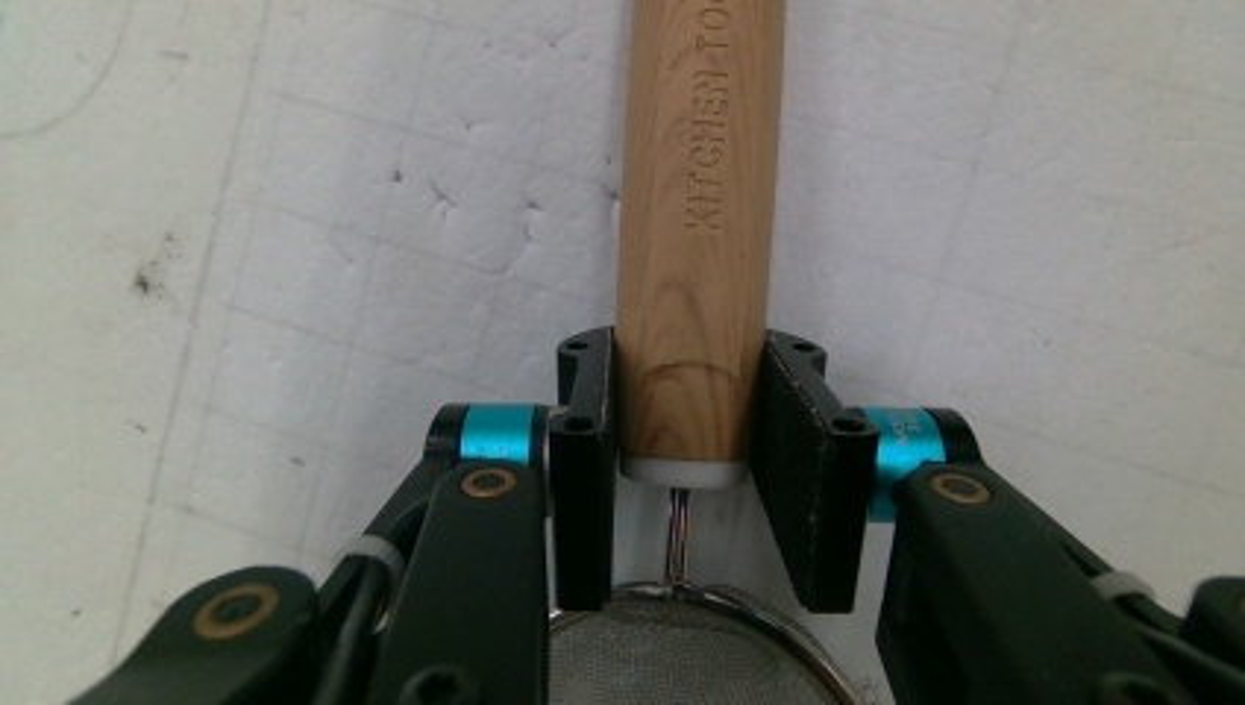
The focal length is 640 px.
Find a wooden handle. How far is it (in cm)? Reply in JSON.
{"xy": [706, 42], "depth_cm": 8.2}
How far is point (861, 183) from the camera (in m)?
0.11
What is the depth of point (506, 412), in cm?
7.7
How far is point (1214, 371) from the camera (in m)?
0.10
